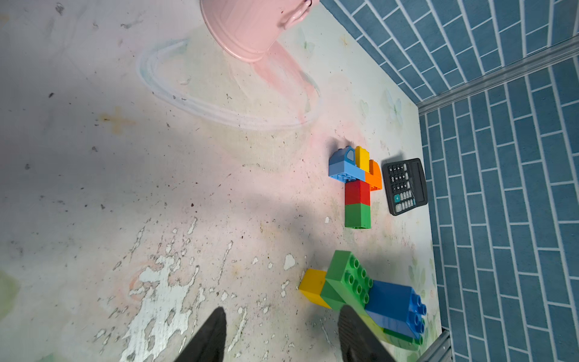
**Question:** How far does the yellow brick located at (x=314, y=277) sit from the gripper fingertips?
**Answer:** 19.4 cm.

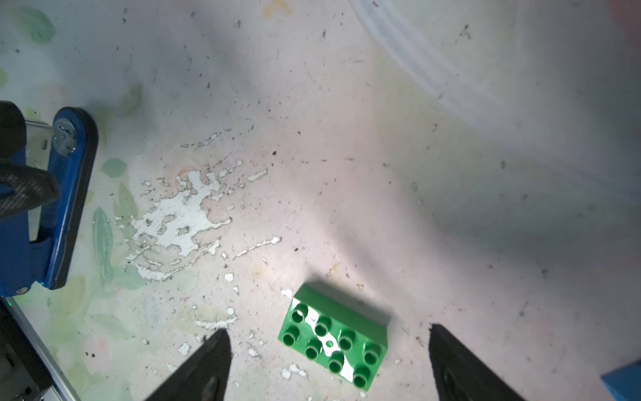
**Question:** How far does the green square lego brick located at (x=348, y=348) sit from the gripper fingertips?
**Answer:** 5.3 cm.

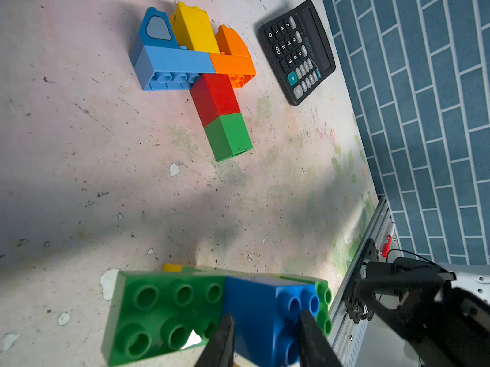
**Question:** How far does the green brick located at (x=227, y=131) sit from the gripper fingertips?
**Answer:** 16.5 cm.

